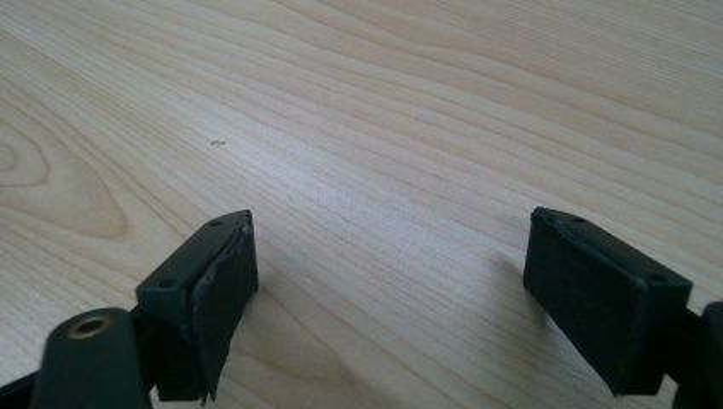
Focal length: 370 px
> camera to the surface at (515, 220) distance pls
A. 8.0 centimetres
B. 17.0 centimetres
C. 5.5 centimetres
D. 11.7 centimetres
D. 11.7 centimetres
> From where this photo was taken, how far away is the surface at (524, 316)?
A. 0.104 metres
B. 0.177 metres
A. 0.104 metres
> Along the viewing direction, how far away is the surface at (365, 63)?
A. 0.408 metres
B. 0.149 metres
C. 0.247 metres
B. 0.149 metres
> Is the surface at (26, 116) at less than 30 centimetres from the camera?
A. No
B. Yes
B. Yes
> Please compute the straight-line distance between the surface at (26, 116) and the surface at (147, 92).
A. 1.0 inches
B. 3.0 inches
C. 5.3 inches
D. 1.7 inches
D. 1.7 inches
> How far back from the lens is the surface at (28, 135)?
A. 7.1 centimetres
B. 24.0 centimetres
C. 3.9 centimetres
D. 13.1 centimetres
D. 13.1 centimetres
